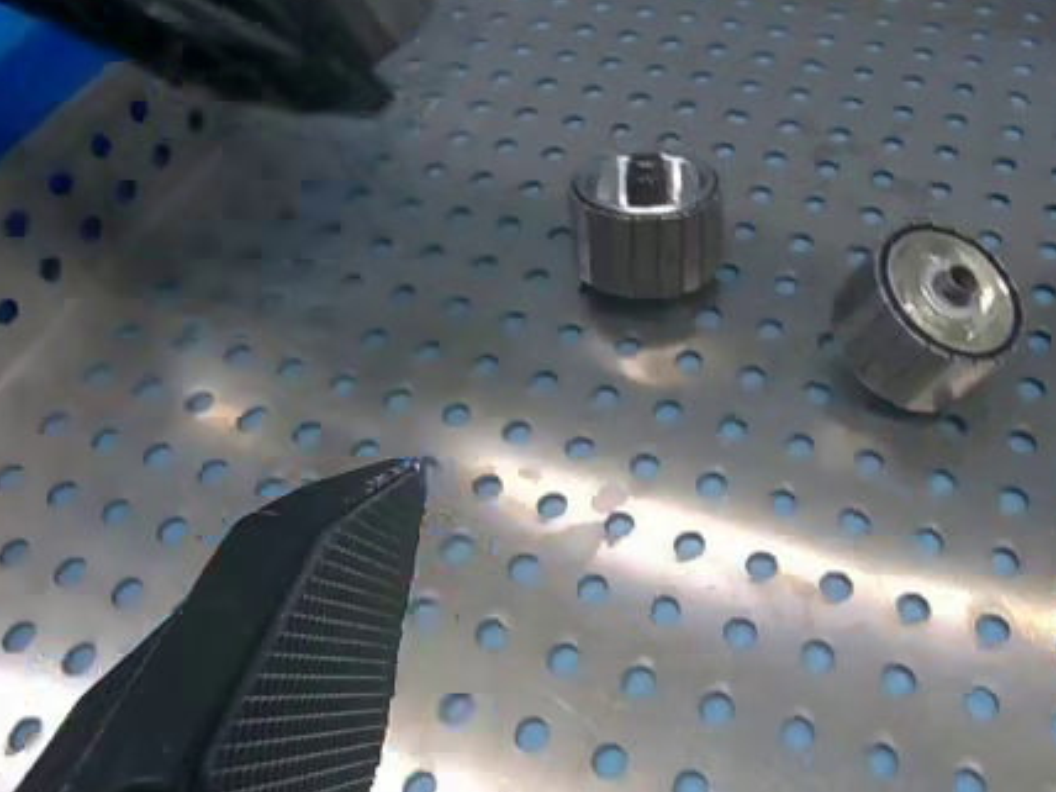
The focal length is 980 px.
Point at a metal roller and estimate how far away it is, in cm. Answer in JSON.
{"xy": [928, 314], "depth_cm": 21.2}
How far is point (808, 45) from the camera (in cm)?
32.1
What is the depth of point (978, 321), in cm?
21.6
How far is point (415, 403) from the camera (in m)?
0.23
